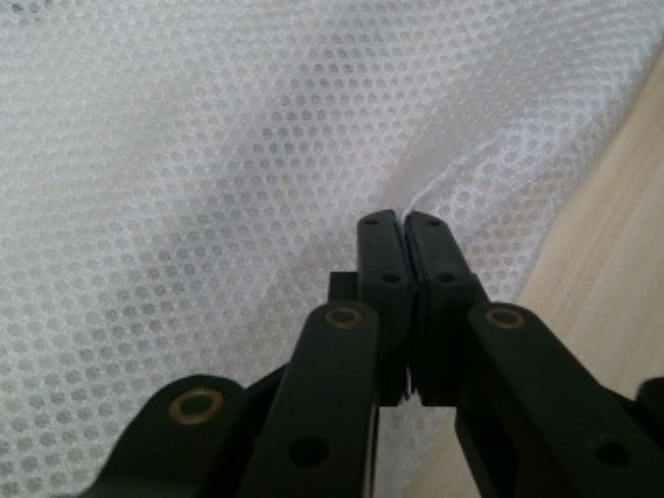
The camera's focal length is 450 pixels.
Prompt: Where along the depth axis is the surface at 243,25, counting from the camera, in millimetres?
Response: 131

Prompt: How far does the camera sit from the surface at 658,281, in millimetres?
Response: 130

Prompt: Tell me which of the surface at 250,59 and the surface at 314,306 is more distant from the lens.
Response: surface at 250,59

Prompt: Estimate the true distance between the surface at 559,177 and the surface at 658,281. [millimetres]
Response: 49

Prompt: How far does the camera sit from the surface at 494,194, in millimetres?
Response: 112

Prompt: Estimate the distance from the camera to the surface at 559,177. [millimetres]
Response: 120

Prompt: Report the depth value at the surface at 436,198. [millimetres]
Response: 110

